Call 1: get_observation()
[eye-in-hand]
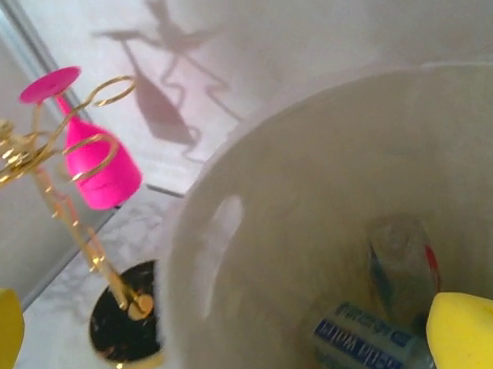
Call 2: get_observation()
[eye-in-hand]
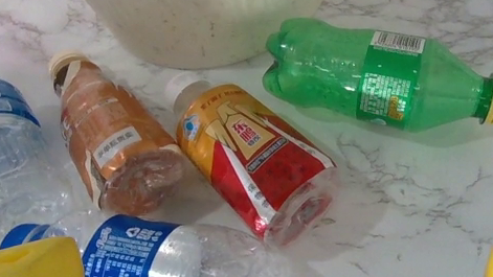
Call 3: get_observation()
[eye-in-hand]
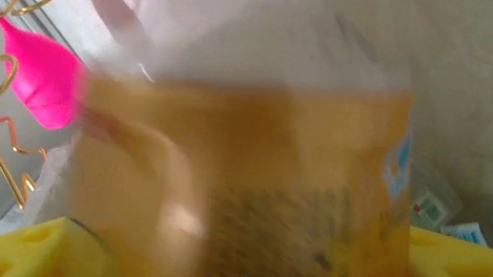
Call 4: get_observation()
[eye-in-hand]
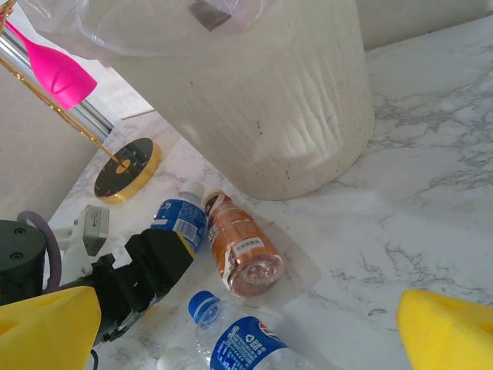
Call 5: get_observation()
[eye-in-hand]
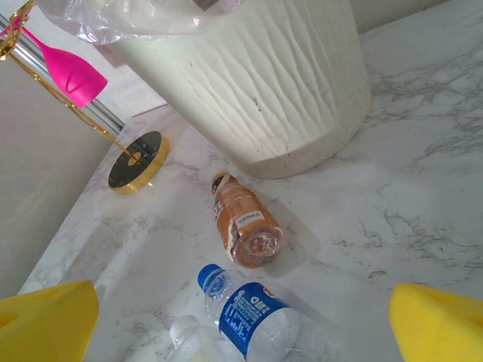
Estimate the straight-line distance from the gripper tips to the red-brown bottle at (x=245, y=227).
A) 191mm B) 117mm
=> A
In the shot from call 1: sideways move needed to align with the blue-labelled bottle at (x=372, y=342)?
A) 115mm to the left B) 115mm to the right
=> B
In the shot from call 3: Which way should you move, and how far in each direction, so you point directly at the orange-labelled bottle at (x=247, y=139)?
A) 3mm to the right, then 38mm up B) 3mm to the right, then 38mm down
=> A
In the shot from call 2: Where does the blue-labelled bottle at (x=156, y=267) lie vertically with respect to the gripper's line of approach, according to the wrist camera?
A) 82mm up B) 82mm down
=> B
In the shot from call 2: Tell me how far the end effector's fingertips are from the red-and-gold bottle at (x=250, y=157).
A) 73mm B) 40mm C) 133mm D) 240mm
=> C
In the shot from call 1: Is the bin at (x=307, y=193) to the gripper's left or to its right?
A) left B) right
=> B
